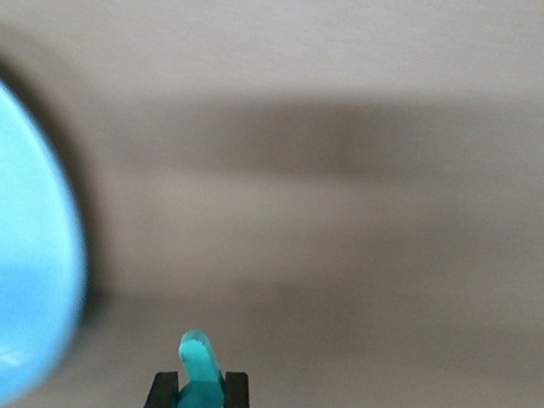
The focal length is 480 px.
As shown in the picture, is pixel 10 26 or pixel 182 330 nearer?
pixel 10 26

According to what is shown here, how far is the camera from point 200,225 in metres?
0.212

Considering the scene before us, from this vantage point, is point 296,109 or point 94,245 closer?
point 296,109

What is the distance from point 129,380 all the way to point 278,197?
0.415 feet

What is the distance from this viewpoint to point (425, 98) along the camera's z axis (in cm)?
18.9

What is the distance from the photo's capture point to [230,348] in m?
0.229

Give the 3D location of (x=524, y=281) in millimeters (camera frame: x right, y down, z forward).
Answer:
(105, 32, 208)

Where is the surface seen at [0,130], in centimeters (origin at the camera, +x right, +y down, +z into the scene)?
(-11.7, -3.2, 19.7)

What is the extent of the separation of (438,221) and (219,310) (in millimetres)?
104

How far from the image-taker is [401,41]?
184mm

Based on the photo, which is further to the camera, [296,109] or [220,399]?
[296,109]

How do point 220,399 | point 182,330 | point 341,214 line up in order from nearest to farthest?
point 220,399, point 341,214, point 182,330

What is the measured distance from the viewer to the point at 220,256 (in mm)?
215

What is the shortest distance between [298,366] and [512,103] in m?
0.145

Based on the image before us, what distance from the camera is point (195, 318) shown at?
0.226 m

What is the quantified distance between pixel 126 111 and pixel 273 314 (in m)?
0.112

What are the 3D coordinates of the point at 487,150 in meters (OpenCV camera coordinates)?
(0.083, -0.021, 0.193)

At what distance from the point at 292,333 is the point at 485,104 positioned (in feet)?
0.413

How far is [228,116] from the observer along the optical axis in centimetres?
19.7

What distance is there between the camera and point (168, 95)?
19.6 cm

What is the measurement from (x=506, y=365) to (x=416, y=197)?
90 mm

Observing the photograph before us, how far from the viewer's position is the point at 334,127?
19.5 cm

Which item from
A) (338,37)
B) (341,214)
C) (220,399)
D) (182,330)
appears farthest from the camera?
(182,330)
